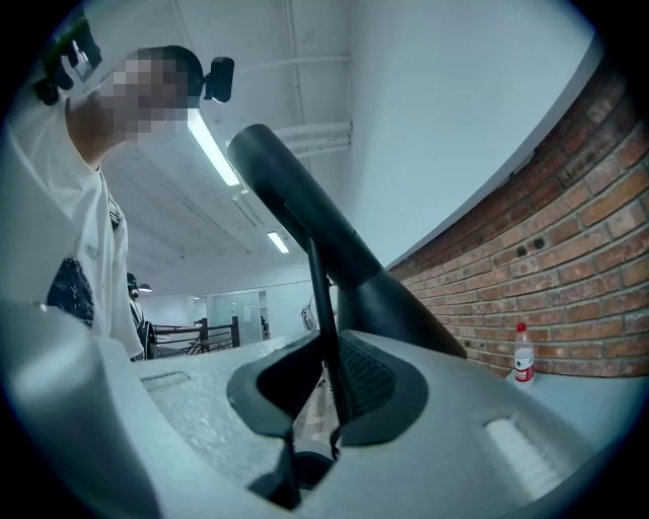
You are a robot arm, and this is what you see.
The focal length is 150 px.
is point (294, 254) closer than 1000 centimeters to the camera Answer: Yes.
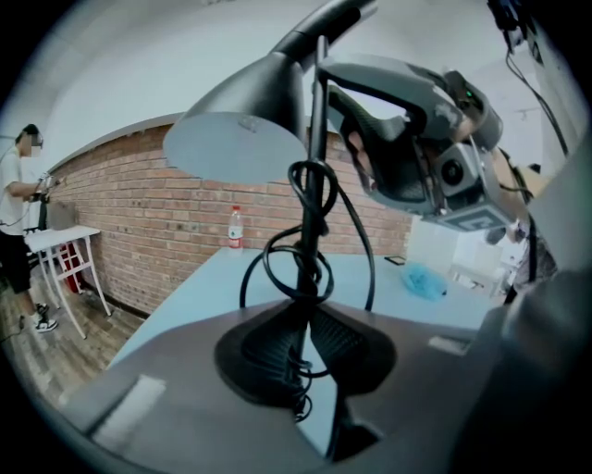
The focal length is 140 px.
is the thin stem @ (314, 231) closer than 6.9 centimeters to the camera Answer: No.
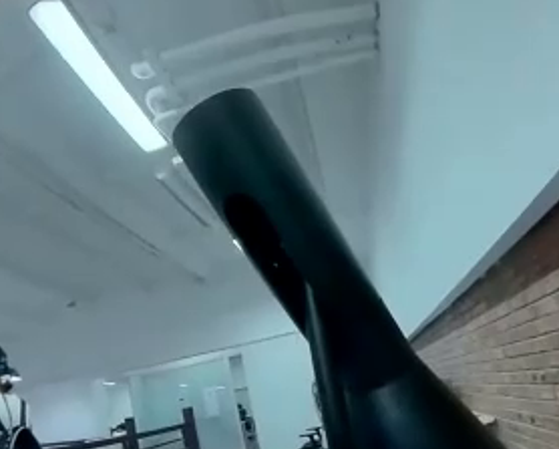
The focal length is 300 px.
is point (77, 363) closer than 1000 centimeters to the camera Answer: Yes.
